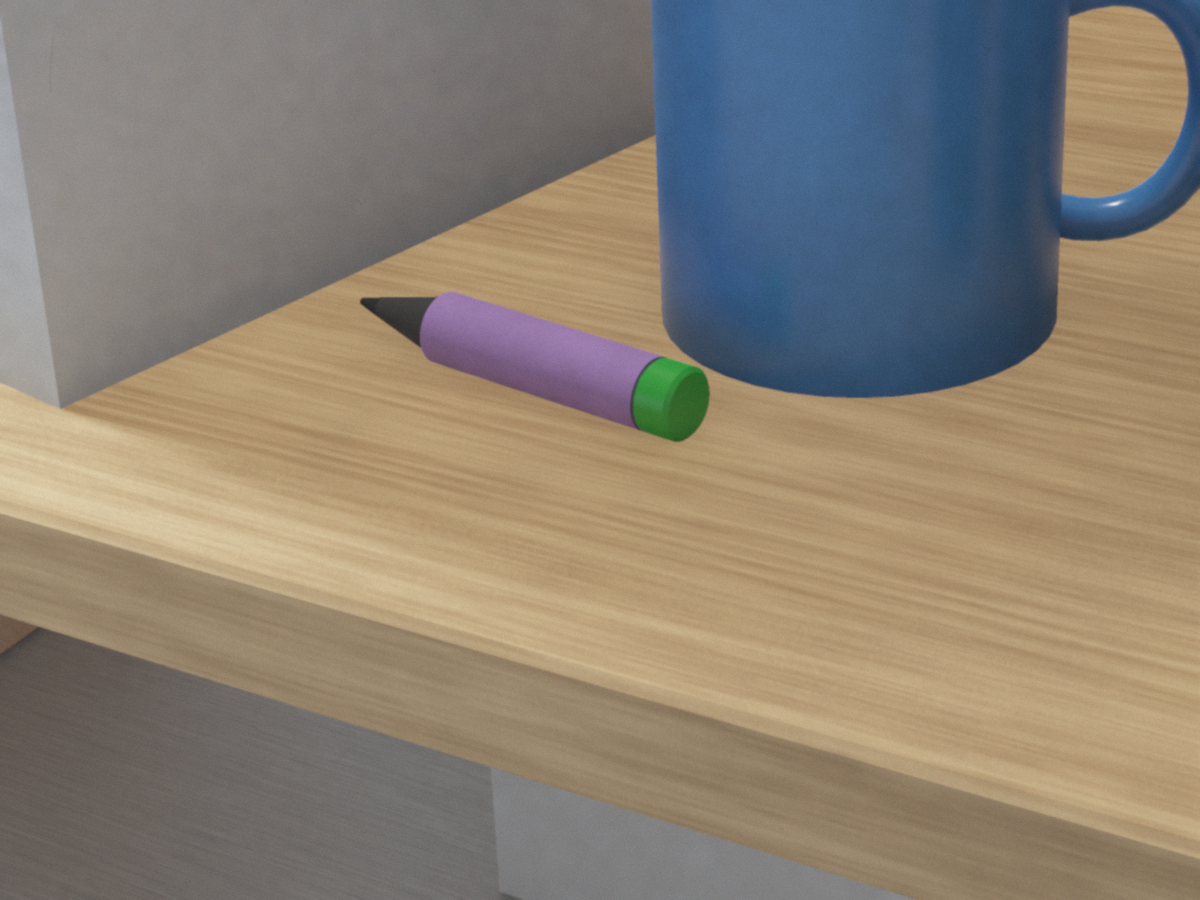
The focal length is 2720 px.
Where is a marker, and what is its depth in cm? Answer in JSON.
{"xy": [552, 361], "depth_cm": 58.7}
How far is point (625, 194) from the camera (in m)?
0.70
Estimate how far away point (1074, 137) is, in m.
0.72
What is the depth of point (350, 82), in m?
0.64
